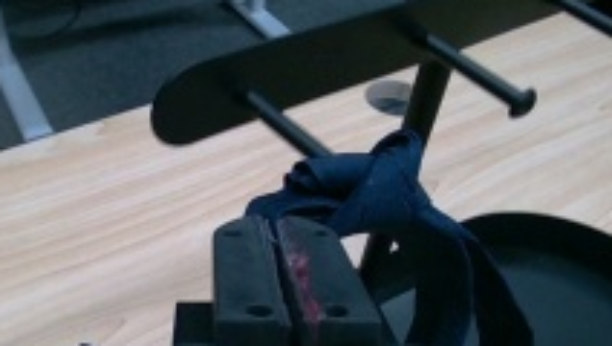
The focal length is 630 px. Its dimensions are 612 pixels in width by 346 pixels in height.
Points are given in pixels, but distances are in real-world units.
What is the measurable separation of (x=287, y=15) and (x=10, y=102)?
3.026 feet

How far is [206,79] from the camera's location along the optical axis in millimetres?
152

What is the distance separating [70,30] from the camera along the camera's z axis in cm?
177.4

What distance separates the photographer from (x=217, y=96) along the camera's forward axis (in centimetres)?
15.8

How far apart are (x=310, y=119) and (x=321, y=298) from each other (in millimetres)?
400

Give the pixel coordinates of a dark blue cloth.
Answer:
(382,211)

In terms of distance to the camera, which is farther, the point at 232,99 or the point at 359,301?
the point at 232,99

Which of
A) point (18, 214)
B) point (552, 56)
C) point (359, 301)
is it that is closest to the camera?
point (359, 301)

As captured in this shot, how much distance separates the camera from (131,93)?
157.6cm

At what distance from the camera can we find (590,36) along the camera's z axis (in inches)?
24.47

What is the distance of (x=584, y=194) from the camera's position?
451 millimetres

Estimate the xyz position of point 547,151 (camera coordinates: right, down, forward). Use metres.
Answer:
(0.169, -0.014, 0.483)

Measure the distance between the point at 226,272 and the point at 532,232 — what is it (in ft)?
1.070

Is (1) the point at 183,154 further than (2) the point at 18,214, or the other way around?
(1) the point at 183,154

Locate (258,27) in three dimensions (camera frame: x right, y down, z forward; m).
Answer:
(-0.146, -0.422, 1.876)

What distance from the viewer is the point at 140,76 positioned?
1.639m

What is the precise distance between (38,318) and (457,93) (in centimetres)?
36.2

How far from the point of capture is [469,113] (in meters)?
0.508
